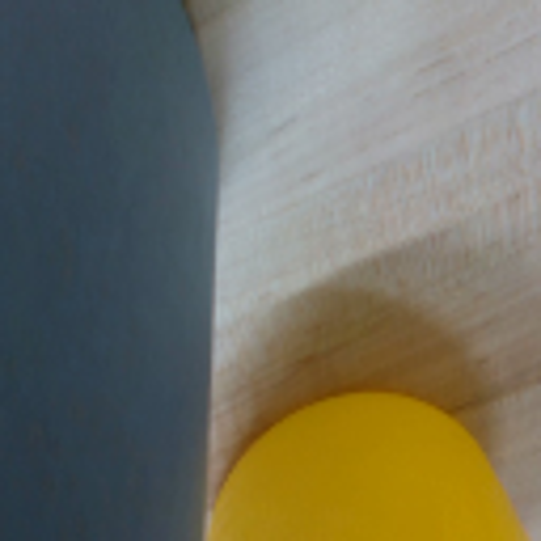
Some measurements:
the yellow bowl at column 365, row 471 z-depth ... 5 in
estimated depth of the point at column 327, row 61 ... 4 in
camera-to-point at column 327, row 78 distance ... 4 in
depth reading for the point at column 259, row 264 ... 5 in
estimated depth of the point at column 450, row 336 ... 5 in
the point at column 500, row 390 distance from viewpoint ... 6 in
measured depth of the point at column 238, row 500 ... 5 in
